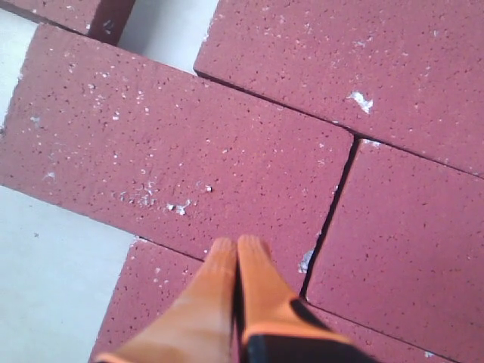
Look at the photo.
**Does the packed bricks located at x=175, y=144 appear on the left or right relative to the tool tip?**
Left

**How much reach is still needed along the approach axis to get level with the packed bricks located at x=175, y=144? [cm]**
14.9 centimeters

